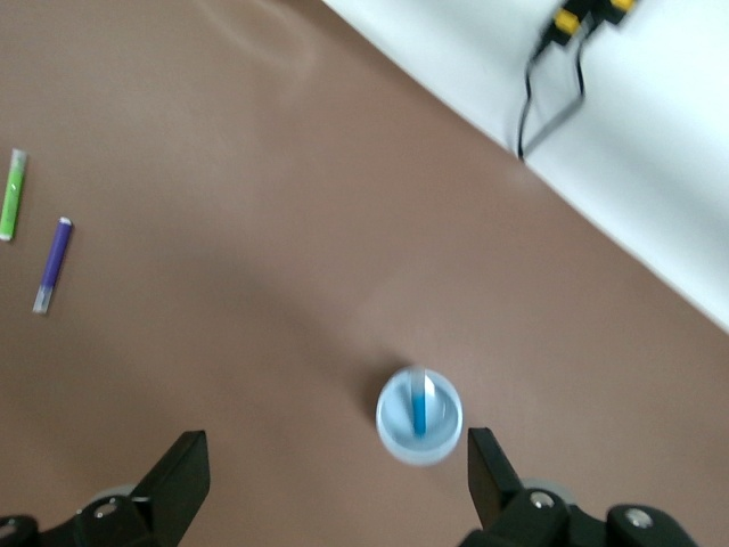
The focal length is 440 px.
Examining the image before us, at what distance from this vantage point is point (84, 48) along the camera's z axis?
65.7cm

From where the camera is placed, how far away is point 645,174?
587 millimetres

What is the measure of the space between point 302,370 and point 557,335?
327 mm

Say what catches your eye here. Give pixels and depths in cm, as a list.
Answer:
- blue cup (393, 419): 52.2 cm

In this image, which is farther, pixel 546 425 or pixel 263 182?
pixel 263 182

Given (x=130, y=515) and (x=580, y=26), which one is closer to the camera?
(x=130, y=515)

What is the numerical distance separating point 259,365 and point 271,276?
0.117 meters

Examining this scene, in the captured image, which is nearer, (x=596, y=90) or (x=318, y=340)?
(x=318, y=340)

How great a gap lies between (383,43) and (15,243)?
1.958 feet

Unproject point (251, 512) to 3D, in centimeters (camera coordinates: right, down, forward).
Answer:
(-14.3, 29.2, 53.9)

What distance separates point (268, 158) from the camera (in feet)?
2.015

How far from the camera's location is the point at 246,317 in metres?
0.580

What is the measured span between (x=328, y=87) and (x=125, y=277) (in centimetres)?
38.7

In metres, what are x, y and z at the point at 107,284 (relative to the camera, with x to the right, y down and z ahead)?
(-0.354, 0.012, 0.598)

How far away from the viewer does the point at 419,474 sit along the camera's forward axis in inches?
21.14

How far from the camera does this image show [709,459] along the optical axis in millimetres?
520

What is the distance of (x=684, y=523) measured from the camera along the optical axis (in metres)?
0.510

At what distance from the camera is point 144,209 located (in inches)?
24.10
